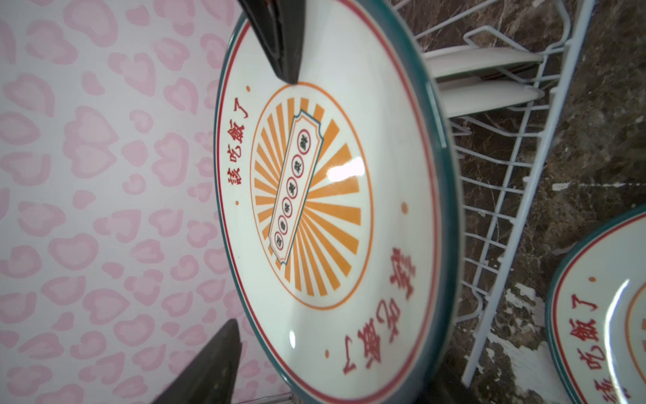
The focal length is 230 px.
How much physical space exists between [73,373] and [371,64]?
75.3 centimetres

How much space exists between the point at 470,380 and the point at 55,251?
69.6cm

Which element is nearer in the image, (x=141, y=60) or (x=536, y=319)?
(x=536, y=319)

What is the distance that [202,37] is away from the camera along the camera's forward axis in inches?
17.41

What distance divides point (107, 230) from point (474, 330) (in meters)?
0.632

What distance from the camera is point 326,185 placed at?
0.112 meters

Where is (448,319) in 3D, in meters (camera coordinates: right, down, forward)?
(0.030, 0.027, 0.056)

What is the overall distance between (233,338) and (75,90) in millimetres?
554

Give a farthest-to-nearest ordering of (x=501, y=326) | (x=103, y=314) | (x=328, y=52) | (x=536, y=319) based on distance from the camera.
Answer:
(x=103, y=314) → (x=501, y=326) → (x=536, y=319) → (x=328, y=52)

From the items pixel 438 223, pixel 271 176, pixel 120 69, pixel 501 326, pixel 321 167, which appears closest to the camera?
pixel 438 223

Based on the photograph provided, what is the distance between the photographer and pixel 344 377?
0.100 meters

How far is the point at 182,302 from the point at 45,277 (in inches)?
9.56

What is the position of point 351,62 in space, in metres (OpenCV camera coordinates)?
(0.010, -0.046, 0.081)

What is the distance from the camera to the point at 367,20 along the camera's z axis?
0.068m

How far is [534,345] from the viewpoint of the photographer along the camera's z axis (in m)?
0.219

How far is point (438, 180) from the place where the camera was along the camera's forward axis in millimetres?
54

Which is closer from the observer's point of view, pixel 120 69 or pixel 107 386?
pixel 120 69

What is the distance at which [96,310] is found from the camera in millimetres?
451

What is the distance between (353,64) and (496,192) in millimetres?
261

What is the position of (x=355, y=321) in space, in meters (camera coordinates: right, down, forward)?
(0.014, 0.049, 0.100)

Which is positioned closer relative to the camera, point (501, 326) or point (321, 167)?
point (321, 167)

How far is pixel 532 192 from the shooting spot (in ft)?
0.764

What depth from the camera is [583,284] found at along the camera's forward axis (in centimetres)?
18.6
